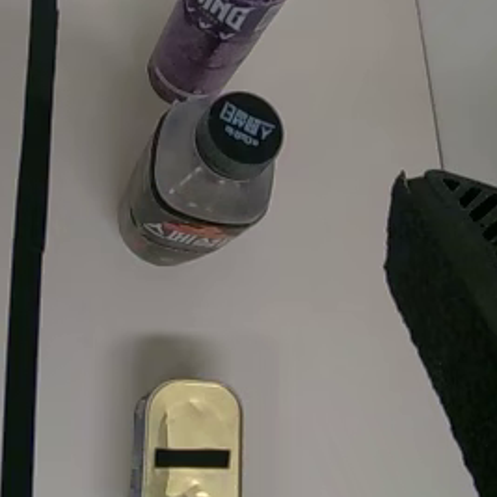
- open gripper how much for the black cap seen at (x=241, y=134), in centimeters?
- Probably around 4 cm.
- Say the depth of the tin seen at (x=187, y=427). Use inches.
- The tin seen at (x=187, y=427) sits about 16 in away.
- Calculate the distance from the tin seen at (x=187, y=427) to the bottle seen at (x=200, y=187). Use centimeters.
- About 14 cm apart.
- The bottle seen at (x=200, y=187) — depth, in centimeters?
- Its depth is about 37 cm.
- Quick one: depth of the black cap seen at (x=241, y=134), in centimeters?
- The depth is 35 cm.
